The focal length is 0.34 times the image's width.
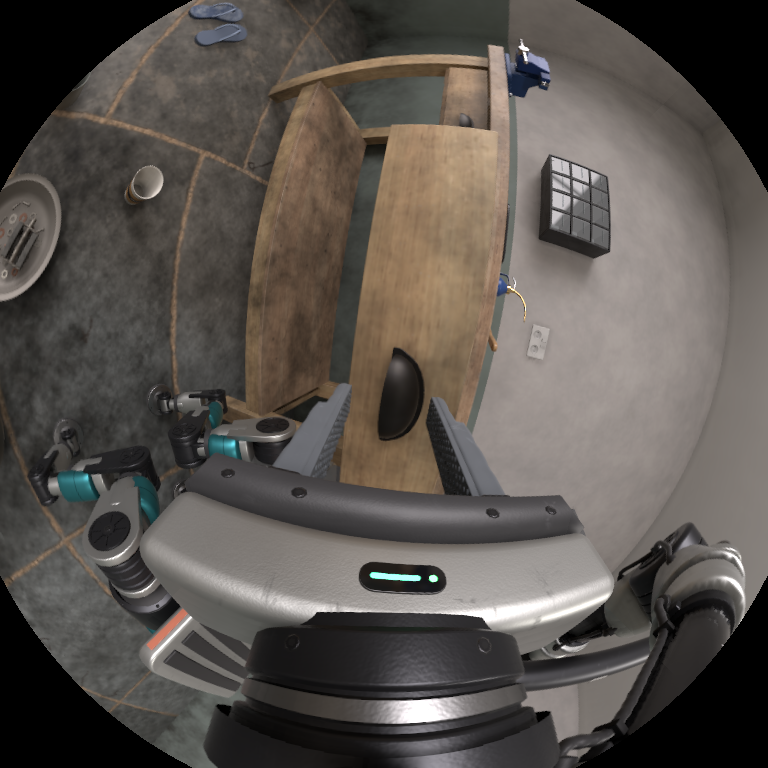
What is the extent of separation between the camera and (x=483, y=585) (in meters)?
0.043

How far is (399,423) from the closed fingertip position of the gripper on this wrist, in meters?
0.049

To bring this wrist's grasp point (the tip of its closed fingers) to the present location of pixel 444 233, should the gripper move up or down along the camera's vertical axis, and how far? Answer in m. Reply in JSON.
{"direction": "up", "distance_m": 0.159}

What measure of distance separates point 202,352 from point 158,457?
405 mm

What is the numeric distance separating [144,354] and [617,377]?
6.241 ft

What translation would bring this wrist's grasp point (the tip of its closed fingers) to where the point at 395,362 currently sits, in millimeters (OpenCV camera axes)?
(6, -37, 34)

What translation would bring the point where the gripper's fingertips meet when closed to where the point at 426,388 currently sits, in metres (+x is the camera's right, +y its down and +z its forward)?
(0.038, -0.012, 0.047)

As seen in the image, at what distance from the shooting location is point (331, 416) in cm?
14.3

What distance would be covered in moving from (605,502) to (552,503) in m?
1.766

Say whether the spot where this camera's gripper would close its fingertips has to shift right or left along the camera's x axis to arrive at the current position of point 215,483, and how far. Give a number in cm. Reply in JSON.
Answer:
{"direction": "left", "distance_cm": 5.4}

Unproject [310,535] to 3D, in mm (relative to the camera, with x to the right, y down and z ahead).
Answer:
(-17, 36, 52)

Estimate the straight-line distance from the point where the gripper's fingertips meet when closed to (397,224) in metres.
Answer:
0.174

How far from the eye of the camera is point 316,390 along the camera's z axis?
1.218m

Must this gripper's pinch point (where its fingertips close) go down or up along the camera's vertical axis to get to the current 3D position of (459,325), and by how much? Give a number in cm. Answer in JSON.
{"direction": "up", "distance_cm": 7.1}

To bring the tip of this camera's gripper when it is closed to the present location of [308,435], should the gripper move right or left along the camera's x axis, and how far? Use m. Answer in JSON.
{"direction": "left", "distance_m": 0.041}

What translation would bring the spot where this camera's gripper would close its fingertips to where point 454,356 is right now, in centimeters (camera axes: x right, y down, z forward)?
(6.2, -4.3, 3.1)

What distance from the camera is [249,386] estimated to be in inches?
32.06

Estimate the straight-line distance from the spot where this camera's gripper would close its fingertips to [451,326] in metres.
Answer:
0.095

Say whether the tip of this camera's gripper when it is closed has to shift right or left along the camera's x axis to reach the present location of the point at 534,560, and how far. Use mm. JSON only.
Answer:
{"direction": "right", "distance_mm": 35}

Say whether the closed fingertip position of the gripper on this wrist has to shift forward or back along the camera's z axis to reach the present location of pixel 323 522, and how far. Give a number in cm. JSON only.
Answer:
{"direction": "back", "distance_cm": 14.9}
